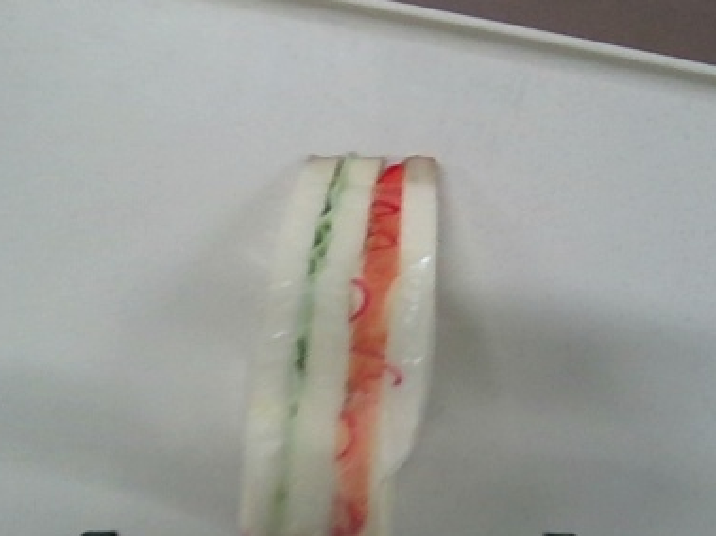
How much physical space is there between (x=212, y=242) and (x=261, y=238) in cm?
1.8

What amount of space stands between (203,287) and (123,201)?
4.2 centimetres

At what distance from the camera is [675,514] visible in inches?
10.83

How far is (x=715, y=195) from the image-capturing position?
0.256 m

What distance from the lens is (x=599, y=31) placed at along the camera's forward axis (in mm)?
251

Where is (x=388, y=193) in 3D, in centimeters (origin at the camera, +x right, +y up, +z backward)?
(1.0, 2.3, -22.6)

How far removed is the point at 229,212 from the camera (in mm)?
269

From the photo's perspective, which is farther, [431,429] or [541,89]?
[431,429]

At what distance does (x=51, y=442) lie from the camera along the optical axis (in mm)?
287

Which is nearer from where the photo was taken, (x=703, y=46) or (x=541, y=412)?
(x=703, y=46)

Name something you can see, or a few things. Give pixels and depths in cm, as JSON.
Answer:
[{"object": "sandwich", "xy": [342, 376], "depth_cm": 21.2}, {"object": "tray", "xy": [12, 227], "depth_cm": 27.5}]

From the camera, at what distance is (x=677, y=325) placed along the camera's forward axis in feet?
0.866

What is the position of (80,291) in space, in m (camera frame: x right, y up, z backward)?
(-0.103, -0.009, -0.277)

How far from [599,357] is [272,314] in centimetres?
12.8

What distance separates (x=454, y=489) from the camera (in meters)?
0.279

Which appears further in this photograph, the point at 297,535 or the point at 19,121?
the point at 19,121

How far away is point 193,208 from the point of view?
26.9 cm

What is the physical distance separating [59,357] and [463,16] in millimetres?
193
